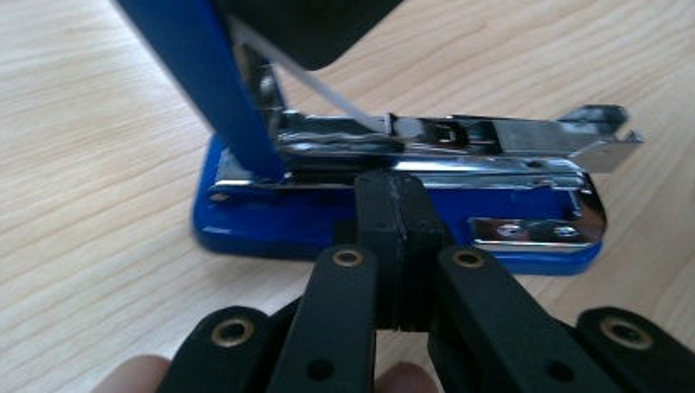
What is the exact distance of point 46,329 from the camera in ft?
0.315

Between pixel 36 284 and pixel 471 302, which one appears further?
pixel 36 284

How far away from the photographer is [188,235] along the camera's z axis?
0.378ft

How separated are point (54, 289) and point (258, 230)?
59 mm

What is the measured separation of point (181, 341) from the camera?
9.8 centimetres

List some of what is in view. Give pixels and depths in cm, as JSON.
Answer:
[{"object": "shiny metal staple channel", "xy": [461, 140], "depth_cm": 10.8}, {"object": "blue stapler", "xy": [292, 223], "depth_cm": 11.0}]

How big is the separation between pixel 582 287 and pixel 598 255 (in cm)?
1.6

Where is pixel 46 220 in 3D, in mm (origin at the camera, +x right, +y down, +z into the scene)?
(-95, 7, 114)

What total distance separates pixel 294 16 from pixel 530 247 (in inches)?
3.56

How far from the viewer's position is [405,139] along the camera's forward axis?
0.105m

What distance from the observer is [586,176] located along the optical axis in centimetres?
12.1

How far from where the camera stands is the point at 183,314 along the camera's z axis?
102 millimetres

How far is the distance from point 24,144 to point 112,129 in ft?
0.093

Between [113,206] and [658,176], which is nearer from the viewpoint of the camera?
[113,206]

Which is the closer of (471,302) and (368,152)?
(471,302)

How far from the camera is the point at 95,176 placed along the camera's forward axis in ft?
0.408

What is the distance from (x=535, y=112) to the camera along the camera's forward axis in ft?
0.543

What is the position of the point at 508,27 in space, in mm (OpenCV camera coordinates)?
(91, -96, 205)
